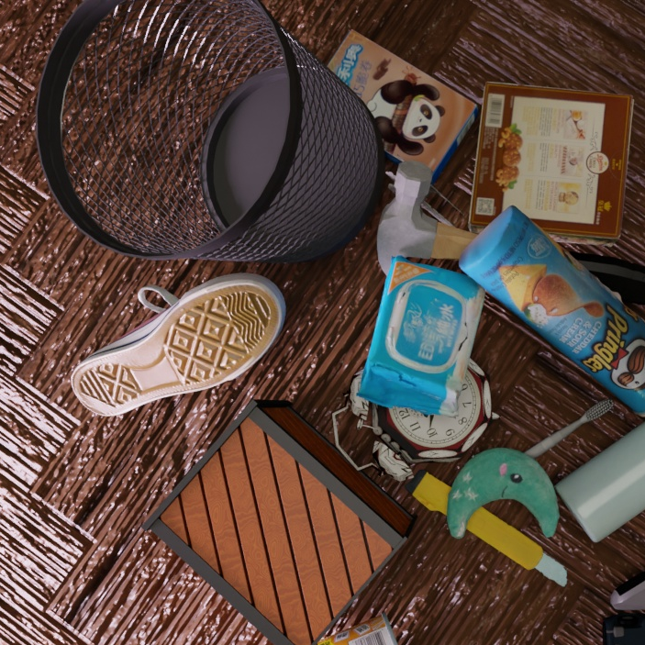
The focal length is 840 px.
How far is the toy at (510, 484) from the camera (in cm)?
78.8
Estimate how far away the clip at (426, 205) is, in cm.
82.3
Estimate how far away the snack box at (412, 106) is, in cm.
83.9
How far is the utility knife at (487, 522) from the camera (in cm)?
80.8
